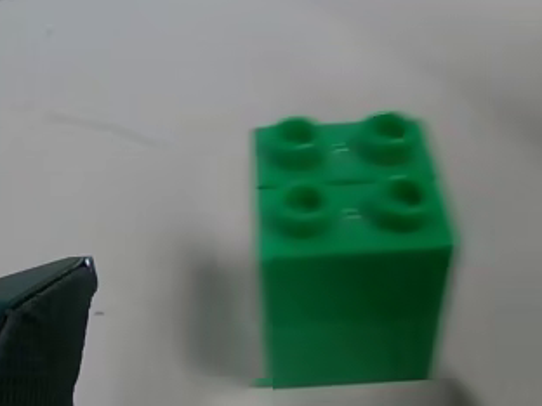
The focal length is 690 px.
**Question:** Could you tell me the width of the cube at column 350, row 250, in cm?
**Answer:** 2.8 cm.

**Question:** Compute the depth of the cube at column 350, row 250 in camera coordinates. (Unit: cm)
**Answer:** 10.0 cm.

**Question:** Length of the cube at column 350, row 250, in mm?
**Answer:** 46 mm.

